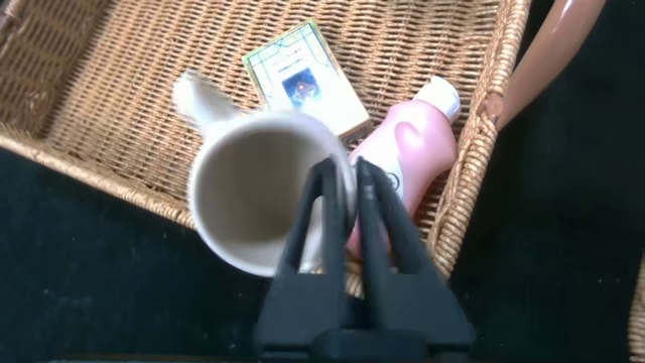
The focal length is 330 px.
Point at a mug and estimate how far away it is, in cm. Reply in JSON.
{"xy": [263, 146], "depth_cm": 11.6}
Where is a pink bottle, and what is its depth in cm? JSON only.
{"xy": [408, 146], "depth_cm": 17.2}
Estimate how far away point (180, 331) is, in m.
0.23
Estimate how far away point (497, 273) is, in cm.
18.2
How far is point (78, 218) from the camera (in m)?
0.28
